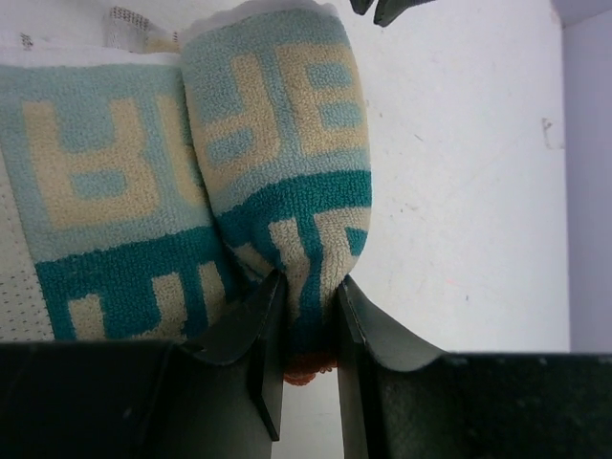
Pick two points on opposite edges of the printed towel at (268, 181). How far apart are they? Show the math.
True size ≈ 5.8 cm
Edge pixels: (209, 193), (369, 162)
Size in pixels = √((369 - 209)² + (193 - 162)²) = 163 px
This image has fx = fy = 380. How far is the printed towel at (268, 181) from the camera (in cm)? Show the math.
Depth = focal length × true size / size in pixels = 380 × 5.8 / 163 = 13.5 cm
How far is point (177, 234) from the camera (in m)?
0.126
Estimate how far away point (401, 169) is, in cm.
27.1
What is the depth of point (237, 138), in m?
0.126
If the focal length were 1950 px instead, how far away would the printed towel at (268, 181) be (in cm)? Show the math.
Depth = focal length × true size / size in pixels = 1950 × 5.8 / 163 = 69.4 cm
